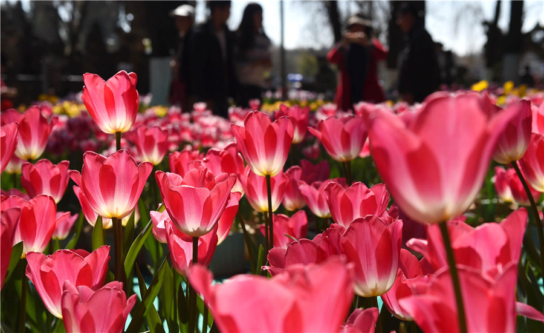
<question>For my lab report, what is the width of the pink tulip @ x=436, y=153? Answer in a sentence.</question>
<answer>The span of the pink tulip @ x=436, y=153 from edge to edge is 69 millimetres.</answer>
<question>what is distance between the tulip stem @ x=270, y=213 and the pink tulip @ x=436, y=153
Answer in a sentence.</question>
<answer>Measured point to point, the tulip stem @ x=270, y=213 and the pink tulip @ x=436, y=153 are 295 millimetres apart.</answer>
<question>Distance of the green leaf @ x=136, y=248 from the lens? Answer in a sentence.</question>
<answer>The green leaf @ x=136, y=248 lies at roughly 679 millimetres from the camera.</answer>
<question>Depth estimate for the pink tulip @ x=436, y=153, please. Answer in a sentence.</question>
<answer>The range from the camera to the pink tulip @ x=436, y=153 is 425 millimetres.</answer>
